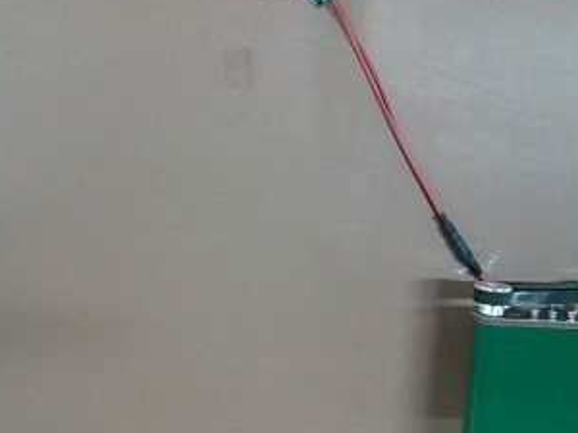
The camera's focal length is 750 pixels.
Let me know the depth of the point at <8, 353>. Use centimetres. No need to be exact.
approx. 58 cm
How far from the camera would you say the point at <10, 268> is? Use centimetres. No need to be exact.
approx. 58 cm
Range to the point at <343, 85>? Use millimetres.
approx. 591 mm
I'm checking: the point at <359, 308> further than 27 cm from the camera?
yes
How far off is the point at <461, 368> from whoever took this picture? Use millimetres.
approx. 636 mm
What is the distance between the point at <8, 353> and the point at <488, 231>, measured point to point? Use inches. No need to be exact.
approx. 16 in
